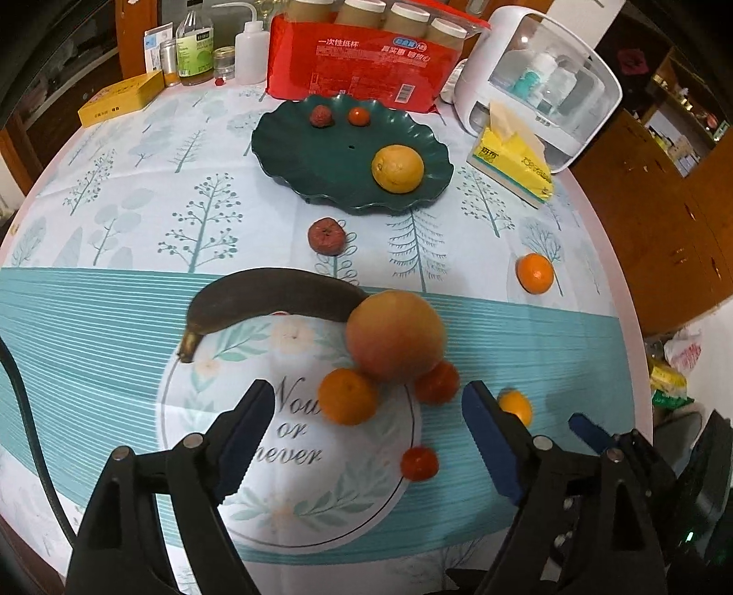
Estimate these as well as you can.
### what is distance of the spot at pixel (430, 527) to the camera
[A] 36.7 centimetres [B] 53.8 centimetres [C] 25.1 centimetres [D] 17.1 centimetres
[D]

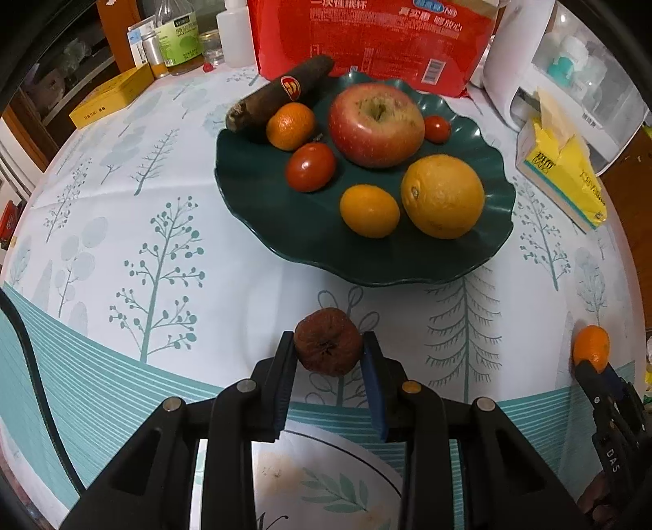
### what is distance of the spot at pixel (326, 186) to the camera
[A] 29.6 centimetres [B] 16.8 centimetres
[B]

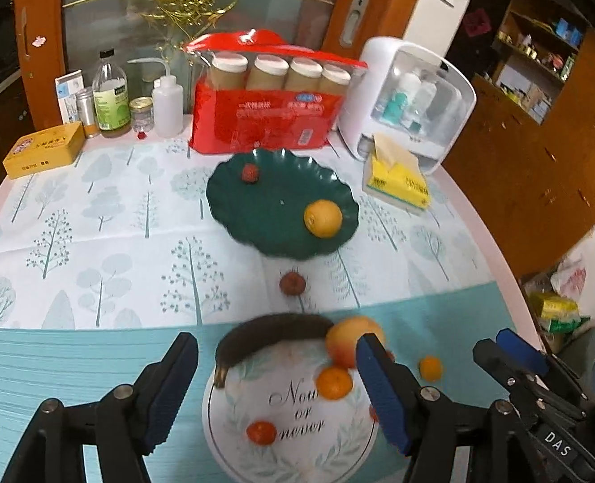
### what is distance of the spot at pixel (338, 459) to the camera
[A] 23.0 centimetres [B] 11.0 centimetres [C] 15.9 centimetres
[A]

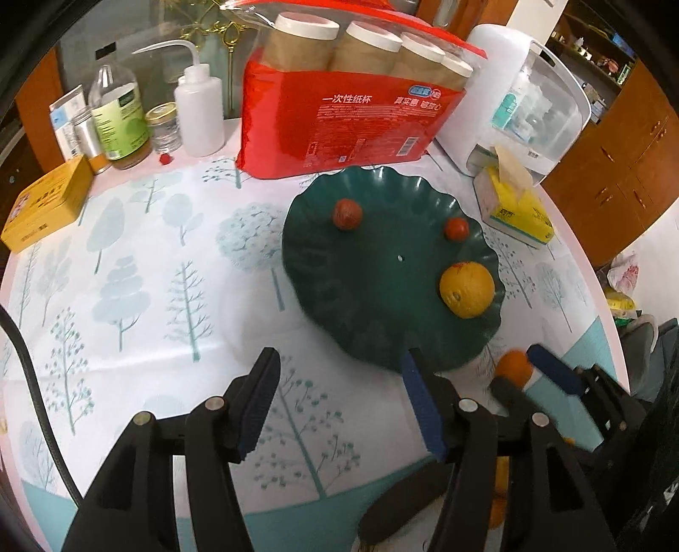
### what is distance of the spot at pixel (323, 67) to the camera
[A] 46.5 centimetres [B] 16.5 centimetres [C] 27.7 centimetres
[B]

